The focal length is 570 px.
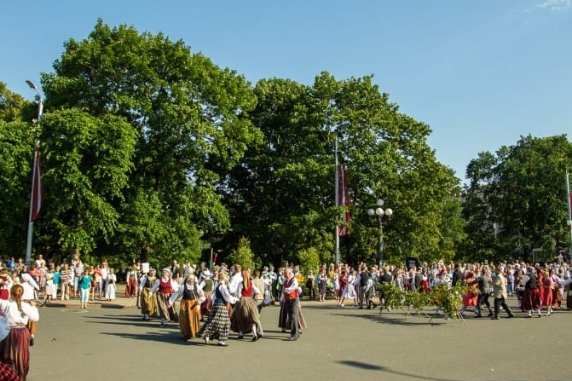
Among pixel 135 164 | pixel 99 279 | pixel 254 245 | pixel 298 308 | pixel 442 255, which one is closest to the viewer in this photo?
pixel 298 308

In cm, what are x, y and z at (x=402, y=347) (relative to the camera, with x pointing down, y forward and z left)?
(367, 1344, -273)

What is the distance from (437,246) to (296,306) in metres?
29.3

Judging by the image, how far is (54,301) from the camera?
26301 millimetres

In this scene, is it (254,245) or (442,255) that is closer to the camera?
(254,245)

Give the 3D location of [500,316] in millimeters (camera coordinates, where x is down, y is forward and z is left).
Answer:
(4733, 21640, -8045)

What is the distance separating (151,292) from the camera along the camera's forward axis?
19.3m

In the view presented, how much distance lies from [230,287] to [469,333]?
6.90 metres

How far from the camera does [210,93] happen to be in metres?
34.9

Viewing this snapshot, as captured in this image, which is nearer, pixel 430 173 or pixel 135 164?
pixel 135 164

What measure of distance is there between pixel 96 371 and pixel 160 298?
840 cm

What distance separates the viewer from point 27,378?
31.5 ft

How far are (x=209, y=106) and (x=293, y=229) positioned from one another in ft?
30.8

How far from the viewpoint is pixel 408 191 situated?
39.6m

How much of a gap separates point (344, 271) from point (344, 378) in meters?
18.8

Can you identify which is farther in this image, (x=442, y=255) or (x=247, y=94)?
(x=442, y=255)

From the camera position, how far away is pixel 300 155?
125ft

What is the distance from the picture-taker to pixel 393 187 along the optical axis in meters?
38.8

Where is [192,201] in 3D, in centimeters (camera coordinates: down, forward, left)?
(67, 3429, 562)

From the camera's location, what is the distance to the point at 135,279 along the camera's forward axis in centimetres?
2931

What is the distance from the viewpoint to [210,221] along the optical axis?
36320 millimetres

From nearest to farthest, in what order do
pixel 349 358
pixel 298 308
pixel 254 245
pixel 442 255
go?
pixel 349 358 < pixel 298 308 < pixel 254 245 < pixel 442 255

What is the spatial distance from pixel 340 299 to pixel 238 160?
14.5 m
